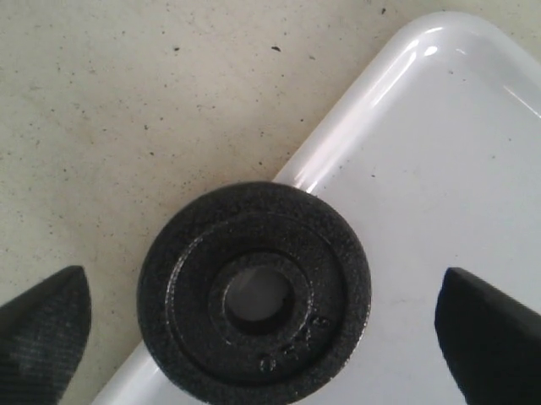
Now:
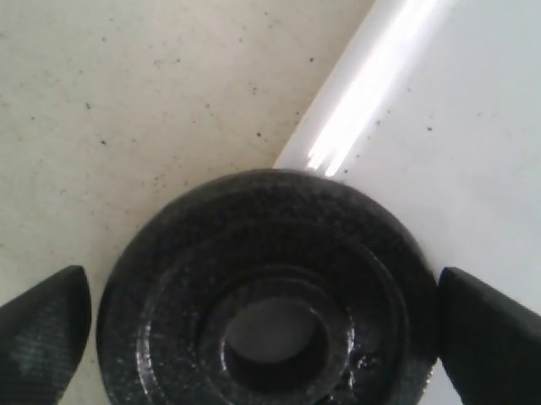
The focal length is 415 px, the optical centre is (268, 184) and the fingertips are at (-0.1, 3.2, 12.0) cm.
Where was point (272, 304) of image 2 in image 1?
[261, 272]
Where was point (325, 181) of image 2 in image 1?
[305, 193]
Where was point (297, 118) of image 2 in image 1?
[288, 156]
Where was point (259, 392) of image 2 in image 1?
[244, 333]
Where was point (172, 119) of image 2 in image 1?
[203, 144]
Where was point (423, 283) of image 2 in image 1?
[360, 266]
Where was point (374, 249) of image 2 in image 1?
[331, 240]
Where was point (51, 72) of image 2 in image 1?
[124, 101]
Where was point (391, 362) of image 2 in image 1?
[335, 325]
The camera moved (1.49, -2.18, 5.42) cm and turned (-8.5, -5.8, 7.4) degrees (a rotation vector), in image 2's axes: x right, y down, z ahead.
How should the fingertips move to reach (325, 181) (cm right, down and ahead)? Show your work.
Same point in image 1: (305, 193)
Lens distortion: small
With the camera's turn undone = (305, 193) rotated by (8.5, 5.8, -7.4) degrees = (345, 123)
Disparity in y = 123 − 181 = -58 px
Pixels from centre = 123 − 184 = -61 px
Depth = (focal length × move down − pixels from centre × move ahead) ÷ disparity = (415 × (-2.18) − (-61) × 5.42) ÷ (-58) = (-904.7 − (-330.62)) ÷ (-58) = -574.08 ÷ (-58) = 9.9 cm
Right of the camera = (x − centre x) × depth ÷ focal length = (325 − 268) × 9.9 ÷ 415 = 1.4 cm
Down from the camera = (y − centre y) × depth ÷ focal length = (181 − 184) × 9.9 ÷ 415 = -0.1 cm
From the fingertips = (right, down, depth) − fingertips = (1.4, -0.1, 9.9) − (-0.1, 3.2, 12.0) = (1.5, -3.3, -2.1) cm
Between the fingers? no
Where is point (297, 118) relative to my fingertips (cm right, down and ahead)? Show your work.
Same point in image 1: (288, 156)
Lens distortion: small
With the camera's turn undone = (288, 156) rotated by (8.5, 5.8, -7.4) degrees = (323, 87)
Disparity in y = 87 − 118 = -31 px
Pixels from centre = 87 − 184 = -97 px
Depth = (focal length × move down − pixels from centre × move ahead) ÷ disparity = (415 × (-2.18) − (-97) × 5.42) ÷ (-31) = (-904.7 − (-525.74)) ÷ (-31) = -378.96 ÷ (-31) = 12.2 cm
Right of the camera = (x − centre x) × depth ÷ focal length = (297 − 268) × 12.2 ÷ 415 = 0.9 cm
Down from the camera = (y − centre y) × depth ÷ focal length = (118 − 184) × 12.2 ÷ 415 = -1.9 cm
From the fingertips = (right, down, depth) − fingertips = (0.9, -1.9, 12.2) − (-0.1, 3.2, 12.0) = (1.0, -5.1, 0.2) cm
Between the fingers? no
